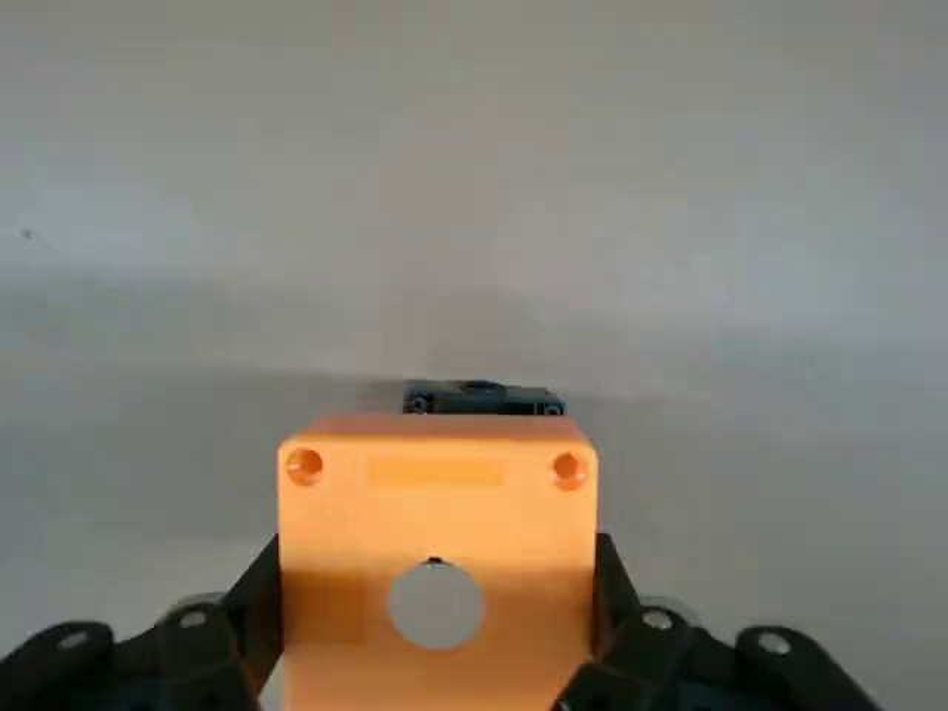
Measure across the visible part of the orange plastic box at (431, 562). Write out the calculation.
Actual span ≈ 6.8 cm
Edge pixels: (282, 562), (593, 562)
Span in the image = 593 - 282 = 311 px
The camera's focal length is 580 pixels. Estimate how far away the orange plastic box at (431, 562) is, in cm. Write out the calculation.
Depth = focal length · actual span / span in the image = 580 · 6.8 / 311 = 12.7 cm
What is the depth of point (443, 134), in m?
0.258
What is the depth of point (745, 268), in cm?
27.4
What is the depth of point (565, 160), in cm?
26.3
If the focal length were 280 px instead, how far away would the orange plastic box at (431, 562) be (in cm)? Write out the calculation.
Depth = focal length · actual span / span in the image = 280 · 6.8 / 311 = 6.1 cm
